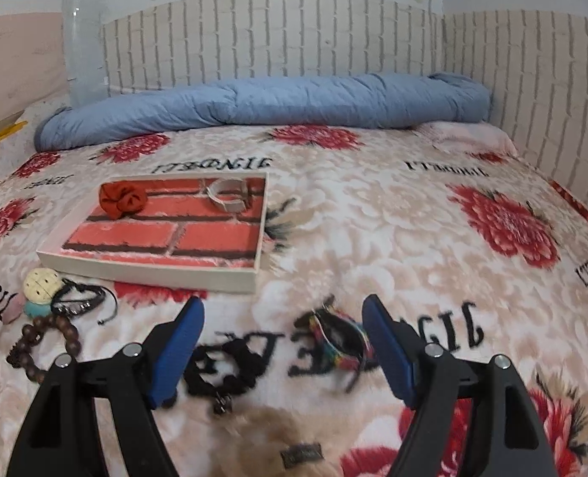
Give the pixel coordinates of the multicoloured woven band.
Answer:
[341, 337]

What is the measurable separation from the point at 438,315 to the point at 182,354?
0.807 feet

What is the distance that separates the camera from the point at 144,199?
380 millimetres

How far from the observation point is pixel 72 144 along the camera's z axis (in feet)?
2.479

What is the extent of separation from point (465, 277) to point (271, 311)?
0.242 m

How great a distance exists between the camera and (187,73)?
102.2 centimetres

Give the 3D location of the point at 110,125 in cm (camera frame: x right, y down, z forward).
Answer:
(-68.8, -42.3, 73.6)

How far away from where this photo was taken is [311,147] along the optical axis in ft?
2.019

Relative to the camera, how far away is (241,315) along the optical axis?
0.244 meters

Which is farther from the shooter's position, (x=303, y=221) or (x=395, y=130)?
(x=395, y=130)

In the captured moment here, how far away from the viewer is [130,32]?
81.6 cm

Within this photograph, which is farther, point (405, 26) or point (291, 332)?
point (405, 26)

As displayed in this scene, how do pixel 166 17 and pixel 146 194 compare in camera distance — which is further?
pixel 166 17

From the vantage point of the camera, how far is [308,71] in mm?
1077

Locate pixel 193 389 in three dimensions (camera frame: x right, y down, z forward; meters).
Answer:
(-0.076, 0.118, 0.167)

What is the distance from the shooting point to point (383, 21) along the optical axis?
2.961 feet

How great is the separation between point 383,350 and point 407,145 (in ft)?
2.471

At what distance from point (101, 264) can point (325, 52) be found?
4.155ft
